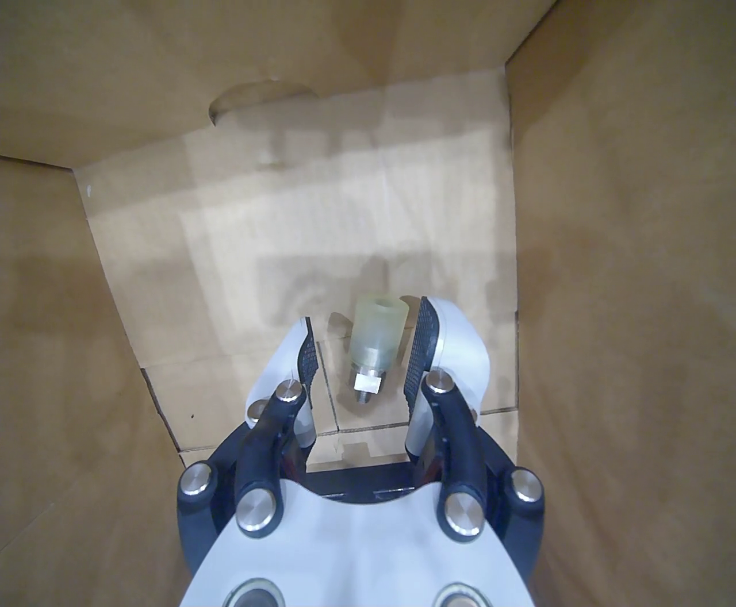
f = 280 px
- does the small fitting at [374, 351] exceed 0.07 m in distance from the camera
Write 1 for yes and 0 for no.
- 1
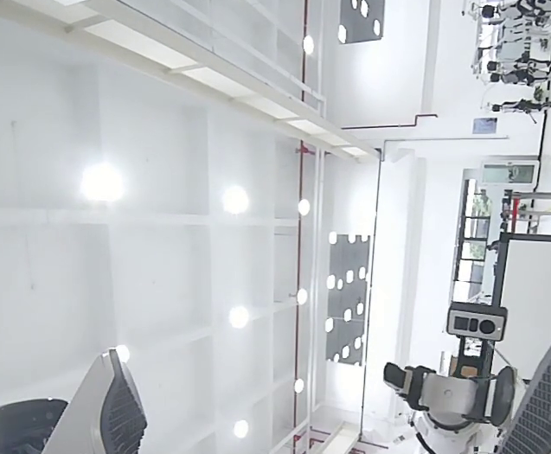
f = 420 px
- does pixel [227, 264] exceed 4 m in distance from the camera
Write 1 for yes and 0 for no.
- 1
